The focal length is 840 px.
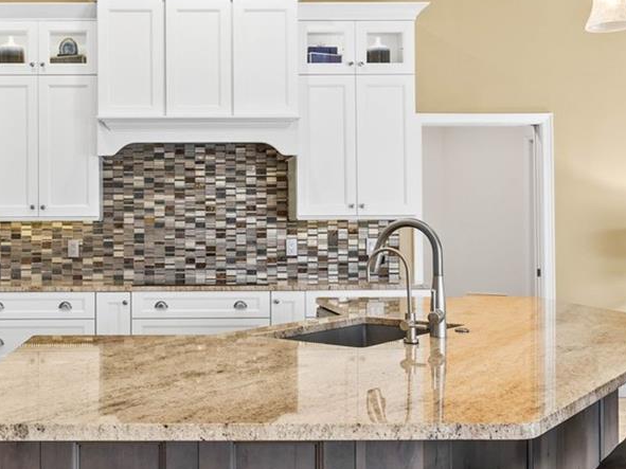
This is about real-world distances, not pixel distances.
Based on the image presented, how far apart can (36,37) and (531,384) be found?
416cm

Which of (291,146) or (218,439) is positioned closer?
(218,439)

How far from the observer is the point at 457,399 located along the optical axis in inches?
70.6

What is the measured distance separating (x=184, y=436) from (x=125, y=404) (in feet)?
0.66

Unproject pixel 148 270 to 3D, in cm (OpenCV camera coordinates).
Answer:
(-110, 24, 553)

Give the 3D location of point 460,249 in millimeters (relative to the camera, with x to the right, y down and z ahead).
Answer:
(1200, 132, 7493)

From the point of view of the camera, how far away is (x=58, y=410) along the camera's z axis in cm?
156

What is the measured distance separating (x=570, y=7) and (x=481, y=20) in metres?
0.62

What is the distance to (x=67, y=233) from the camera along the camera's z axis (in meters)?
5.39

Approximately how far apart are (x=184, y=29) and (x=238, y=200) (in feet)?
3.86

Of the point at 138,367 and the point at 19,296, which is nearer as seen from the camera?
the point at 138,367

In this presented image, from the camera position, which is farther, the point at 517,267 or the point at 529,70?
the point at 517,267

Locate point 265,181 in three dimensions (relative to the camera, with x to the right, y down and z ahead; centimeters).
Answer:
(-34, -35, 566)

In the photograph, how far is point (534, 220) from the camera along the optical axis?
6.22m

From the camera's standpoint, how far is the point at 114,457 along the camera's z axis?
5.42 feet

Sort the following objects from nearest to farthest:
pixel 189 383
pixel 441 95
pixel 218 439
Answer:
1. pixel 218 439
2. pixel 189 383
3. pixel 441 95

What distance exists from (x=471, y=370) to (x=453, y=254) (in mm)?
5382

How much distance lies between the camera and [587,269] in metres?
6.17

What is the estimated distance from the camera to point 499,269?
7523mm

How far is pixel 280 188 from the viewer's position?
18.6 feet

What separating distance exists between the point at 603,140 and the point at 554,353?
409 cm

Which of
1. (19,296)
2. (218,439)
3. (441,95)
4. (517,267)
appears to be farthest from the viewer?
(517,267)

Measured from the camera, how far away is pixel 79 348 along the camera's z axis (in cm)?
242
